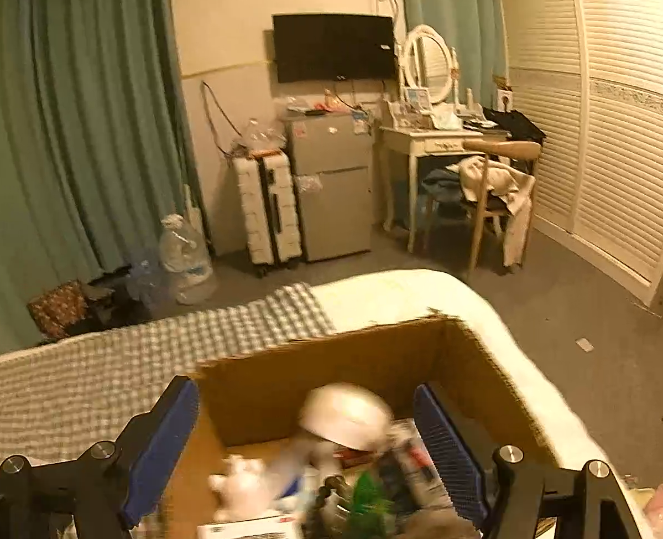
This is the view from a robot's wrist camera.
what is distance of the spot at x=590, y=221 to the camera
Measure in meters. I'd estimate 1.742 m.
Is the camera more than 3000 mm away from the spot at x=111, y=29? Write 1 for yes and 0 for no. 0
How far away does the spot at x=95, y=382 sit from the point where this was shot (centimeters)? Somewhere near 45.0 cm.
